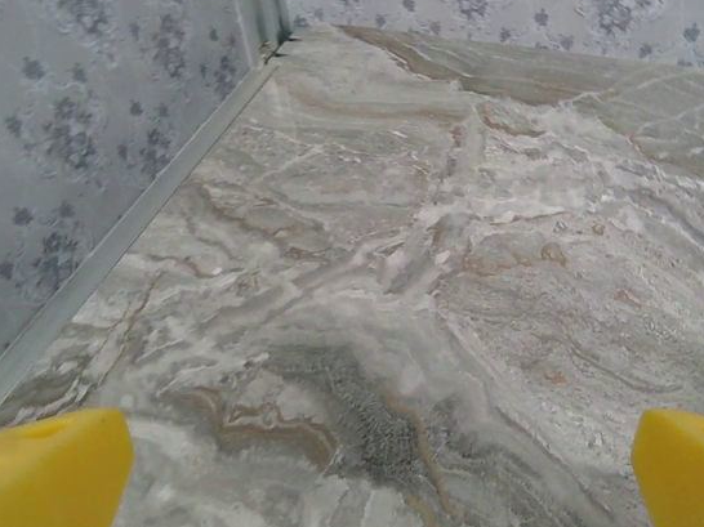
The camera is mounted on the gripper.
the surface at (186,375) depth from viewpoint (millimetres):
246
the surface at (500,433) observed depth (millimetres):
216
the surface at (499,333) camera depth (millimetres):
246
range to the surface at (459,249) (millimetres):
281
